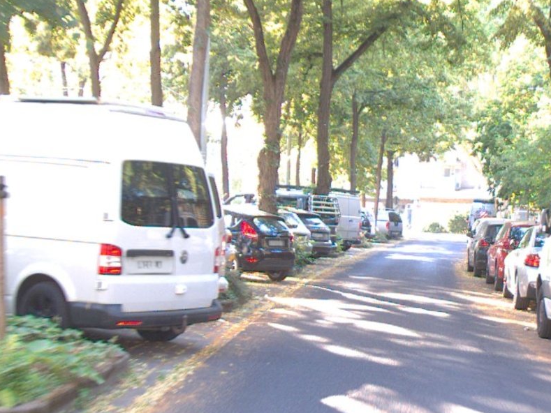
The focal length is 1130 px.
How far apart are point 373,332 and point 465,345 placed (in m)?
1.46

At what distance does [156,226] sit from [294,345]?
2390mm

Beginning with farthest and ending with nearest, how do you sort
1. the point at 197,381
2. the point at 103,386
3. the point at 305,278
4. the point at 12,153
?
the point at 305,278 → the point at 12,153 → the point at 197,381 → the point at 103,386

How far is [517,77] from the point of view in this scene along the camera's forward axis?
6800 cm

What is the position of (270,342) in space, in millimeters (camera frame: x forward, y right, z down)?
(13162, -48, 1506)

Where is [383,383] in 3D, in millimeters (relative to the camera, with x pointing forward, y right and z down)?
(9996, 956, 1499)

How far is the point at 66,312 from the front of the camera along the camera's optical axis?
445 inches

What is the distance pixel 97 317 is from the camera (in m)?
11.2

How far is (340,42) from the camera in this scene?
140 feet

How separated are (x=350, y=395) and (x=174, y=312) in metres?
2.84

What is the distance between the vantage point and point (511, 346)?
13175 millimetres

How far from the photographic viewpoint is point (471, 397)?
30.3 feet

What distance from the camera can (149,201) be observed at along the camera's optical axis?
11632 mm

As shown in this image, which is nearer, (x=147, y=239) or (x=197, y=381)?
(x=197, y=381)

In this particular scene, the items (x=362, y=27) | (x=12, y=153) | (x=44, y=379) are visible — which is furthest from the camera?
(x=362, y=27)

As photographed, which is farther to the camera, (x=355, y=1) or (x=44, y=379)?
(x=355, y=1)

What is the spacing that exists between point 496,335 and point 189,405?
6.78 meters

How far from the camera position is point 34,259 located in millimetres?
11580

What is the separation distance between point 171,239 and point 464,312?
7.45 m

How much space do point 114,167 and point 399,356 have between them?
11.6 ft

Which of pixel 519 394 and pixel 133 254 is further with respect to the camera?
pixel 133 254

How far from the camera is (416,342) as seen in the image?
1346 cm

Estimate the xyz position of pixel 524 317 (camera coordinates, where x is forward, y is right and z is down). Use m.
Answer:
(17.47, 3.90, 1.66)
